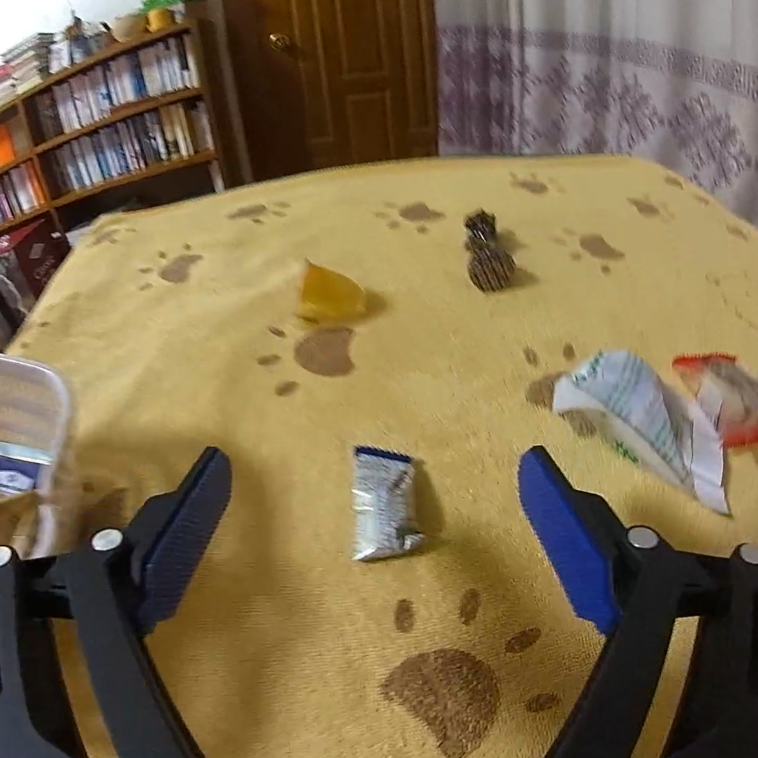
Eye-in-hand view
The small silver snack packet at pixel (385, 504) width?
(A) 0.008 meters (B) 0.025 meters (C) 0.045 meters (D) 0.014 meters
B
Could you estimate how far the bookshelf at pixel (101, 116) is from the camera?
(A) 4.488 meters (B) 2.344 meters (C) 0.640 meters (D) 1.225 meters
D
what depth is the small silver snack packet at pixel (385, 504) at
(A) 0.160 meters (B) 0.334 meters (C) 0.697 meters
A
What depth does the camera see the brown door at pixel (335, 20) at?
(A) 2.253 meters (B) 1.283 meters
B
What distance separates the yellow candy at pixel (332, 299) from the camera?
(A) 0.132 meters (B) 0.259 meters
B
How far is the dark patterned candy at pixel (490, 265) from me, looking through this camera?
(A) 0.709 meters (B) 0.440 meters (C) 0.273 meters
C
